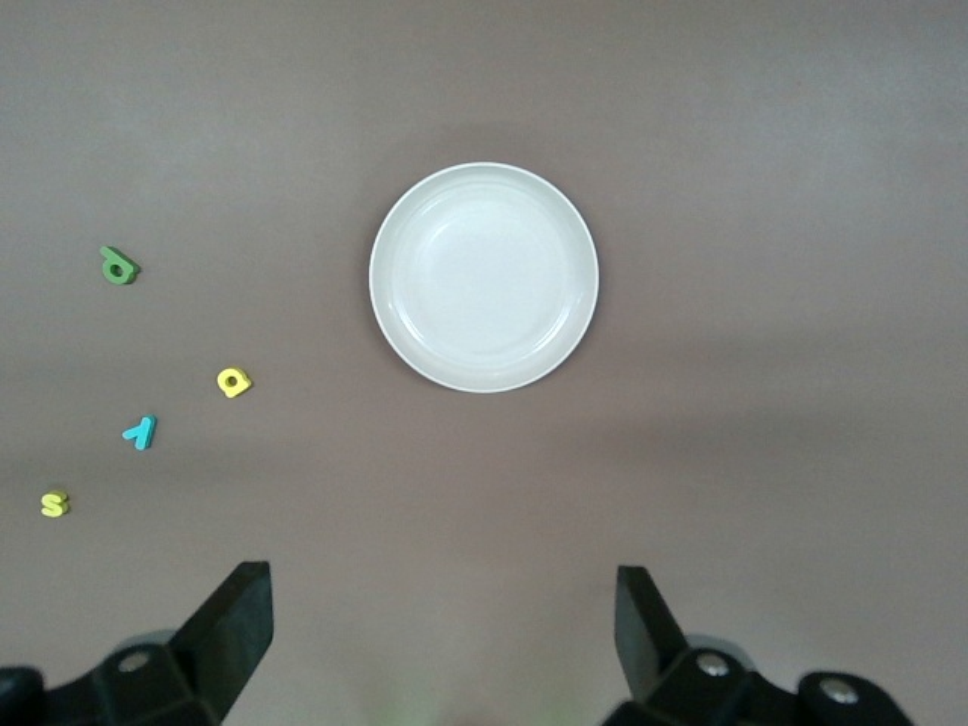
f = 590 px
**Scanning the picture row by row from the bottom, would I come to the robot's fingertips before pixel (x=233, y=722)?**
No.

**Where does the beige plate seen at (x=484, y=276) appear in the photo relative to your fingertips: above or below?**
In the photo, the beige plate seen at (x=484, y=276) is above the fingertips.

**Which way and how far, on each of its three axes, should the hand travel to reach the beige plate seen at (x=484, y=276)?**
It needs 1.2 cm right, 9.7 cm up and 37.6 cm forward.

